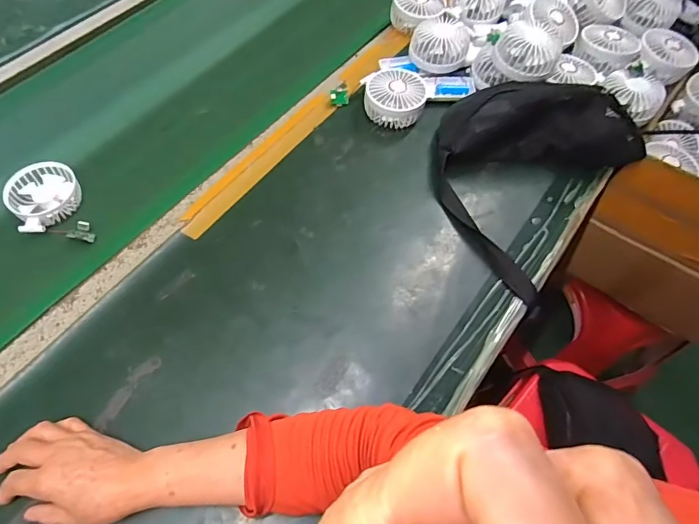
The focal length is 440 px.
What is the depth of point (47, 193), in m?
0.569
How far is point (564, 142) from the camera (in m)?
0.526
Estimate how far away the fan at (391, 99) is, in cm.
63.8
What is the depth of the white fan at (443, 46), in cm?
66.7
